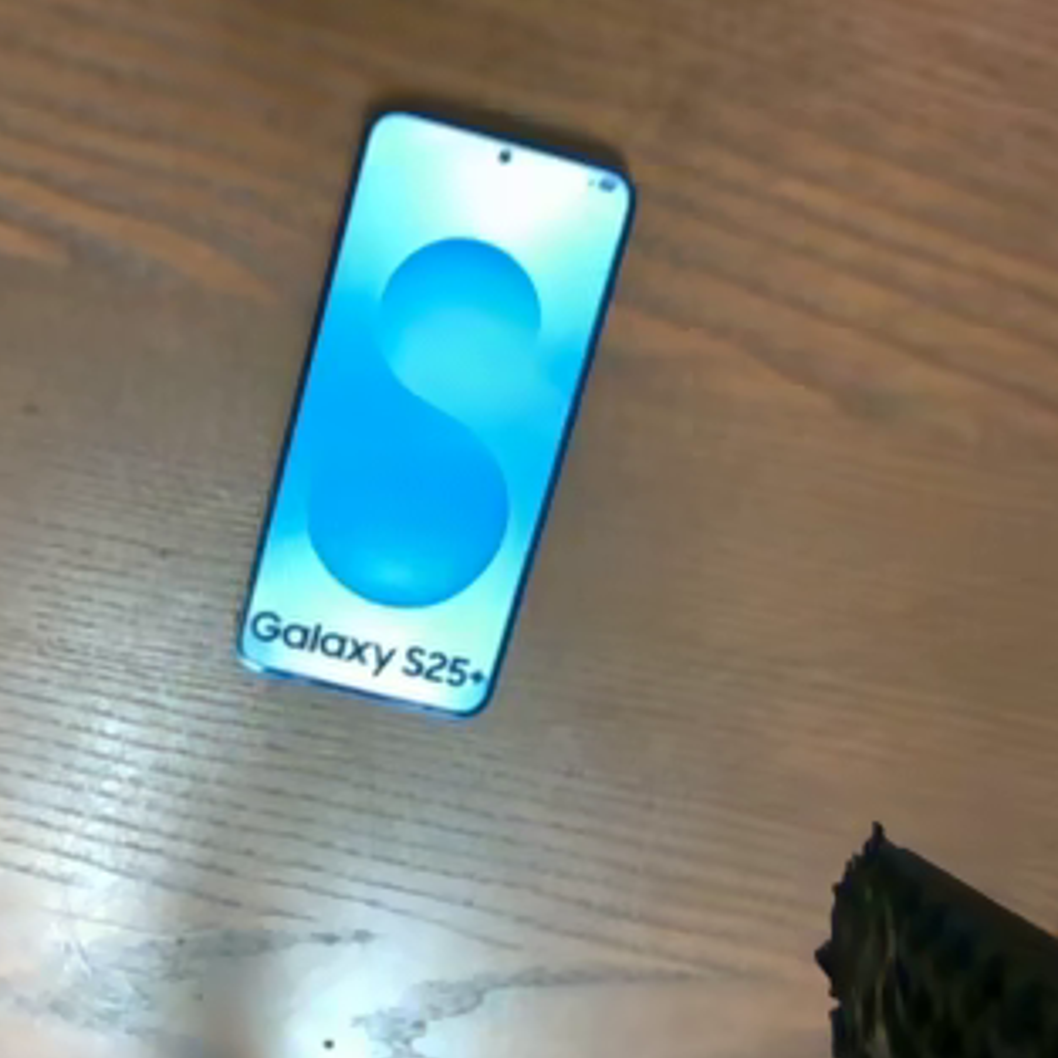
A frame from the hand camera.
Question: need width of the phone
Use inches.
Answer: Roughly 2.9 inches.

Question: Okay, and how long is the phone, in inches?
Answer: Roughly 6.1 inches.

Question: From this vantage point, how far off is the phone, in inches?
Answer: Roughly 11.5 inches.

